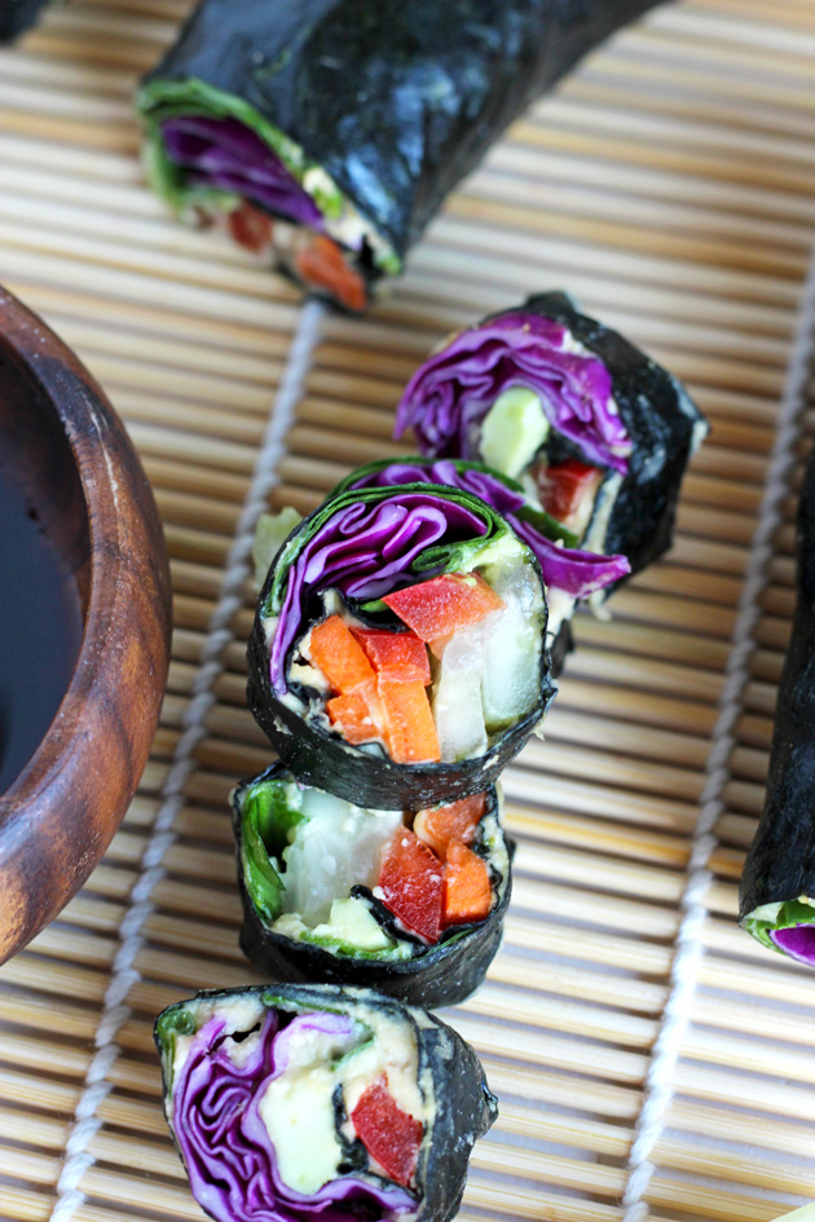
[INFO] distance camera to the nori seaweed wrapper at (356, 761): 26.7 centimetres
[INFO] the cucumber slice at (461, 695)–the spot at pixel (534, 993) distance: 5.6 centimetres
[INFO] the cucumber slice at (461, 695) camera depth: 27.1 centimetres
[INFO] the sushi roll at (400, 647) depth estimate: 27.1 centimetres
[INFO] camera-to-diced red vegetable at (443, 604) distance: 27.2 centimetres
